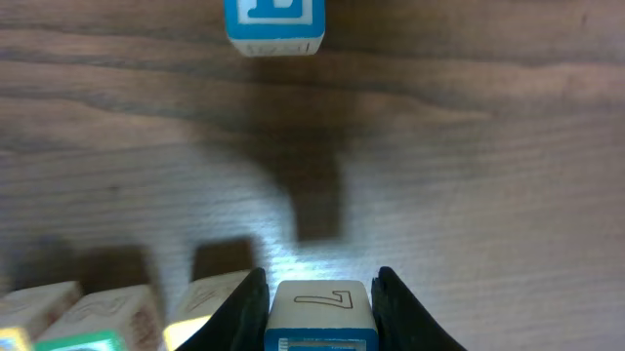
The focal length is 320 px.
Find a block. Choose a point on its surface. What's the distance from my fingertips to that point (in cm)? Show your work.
Where the fingertips would meet: pixel (311, 288), depth ≈ 9.5 cm
Block: pixel (319, 316), depth ≈ 8.2 cm
Ahead = object depth - fingertip depth = 8.2 - 9.5 = -1.3 cm
Right of the fingertips ≈ 0.2 cm
Down from the fingertips ≈ 0.3 cm
Total distance = √(ahead² + right² + down²) = √((-1.3)² + 0.2² + 0.3²) = 1.3 cm
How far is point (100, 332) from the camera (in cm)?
11.2
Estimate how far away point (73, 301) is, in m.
0.134
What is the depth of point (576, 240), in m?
0.152
